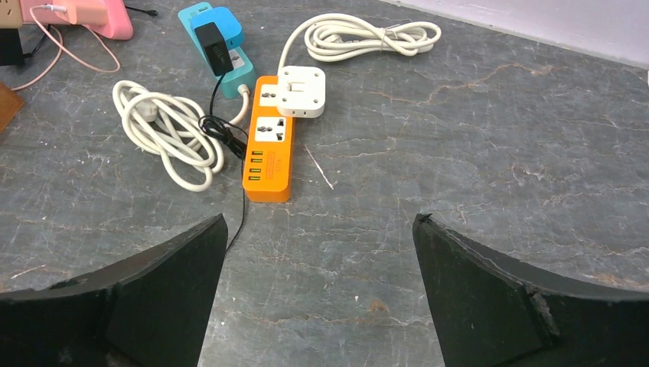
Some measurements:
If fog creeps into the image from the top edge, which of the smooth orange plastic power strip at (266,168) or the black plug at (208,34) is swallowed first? The black plug
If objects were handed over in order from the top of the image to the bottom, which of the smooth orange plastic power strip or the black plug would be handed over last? The smooth orange plastic power strip
